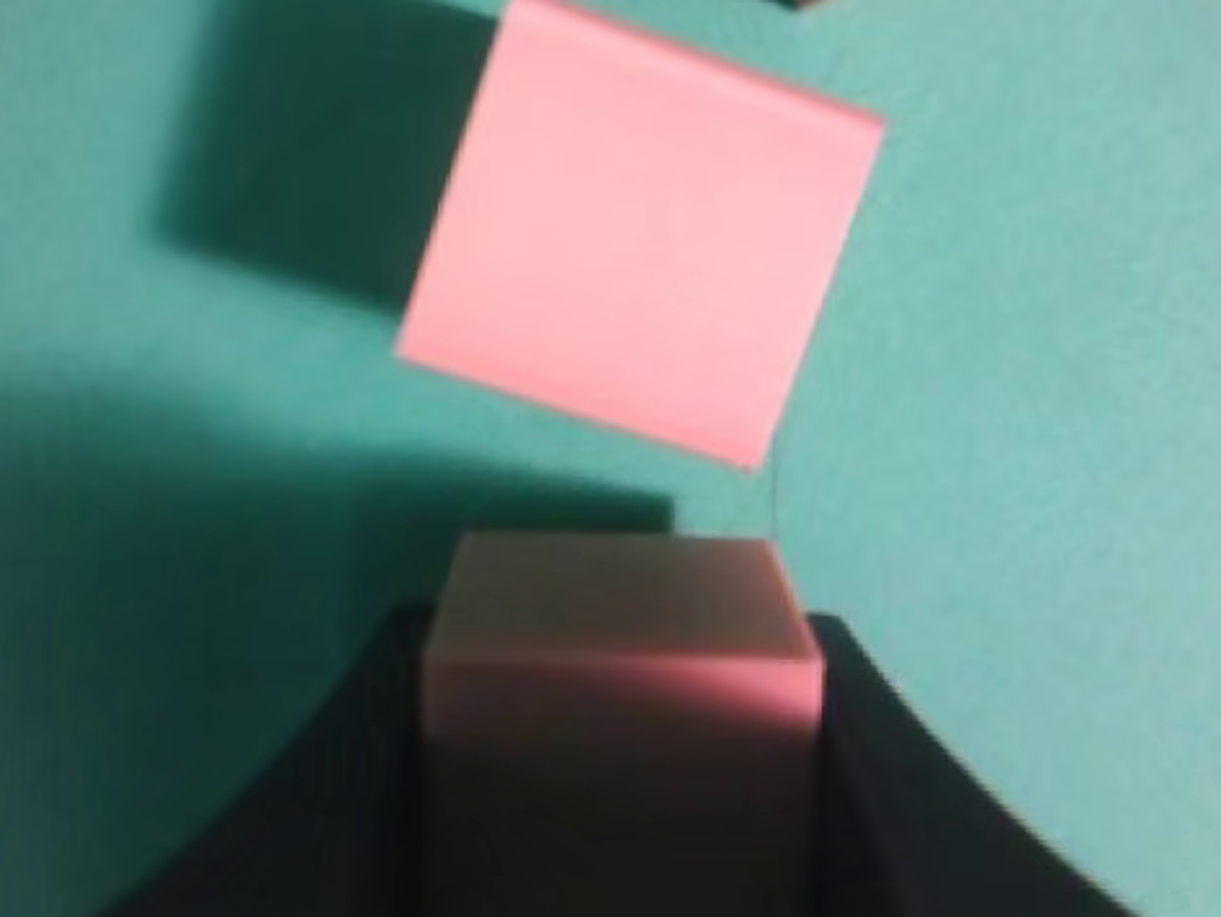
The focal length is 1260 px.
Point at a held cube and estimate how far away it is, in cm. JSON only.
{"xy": [619, 596], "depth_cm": 10.4}
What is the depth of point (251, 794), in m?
0.084
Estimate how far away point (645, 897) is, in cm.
9.5
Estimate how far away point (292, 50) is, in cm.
12.4
